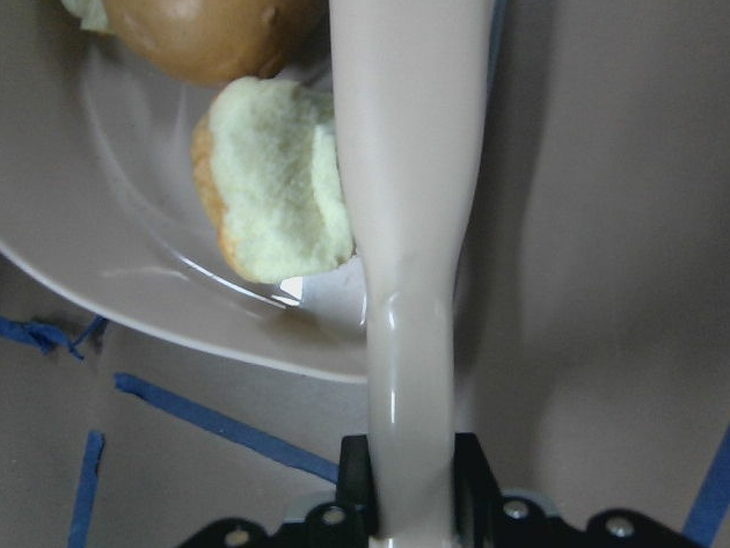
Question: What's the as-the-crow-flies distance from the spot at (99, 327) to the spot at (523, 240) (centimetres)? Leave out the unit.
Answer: 19.2

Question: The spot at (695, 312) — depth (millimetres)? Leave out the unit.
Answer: 179

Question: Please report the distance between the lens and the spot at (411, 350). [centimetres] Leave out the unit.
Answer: 13.8

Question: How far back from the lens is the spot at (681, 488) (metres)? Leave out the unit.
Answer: 0.186

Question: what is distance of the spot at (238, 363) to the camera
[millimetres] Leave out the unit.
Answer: 231

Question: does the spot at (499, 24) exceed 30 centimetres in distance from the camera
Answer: No

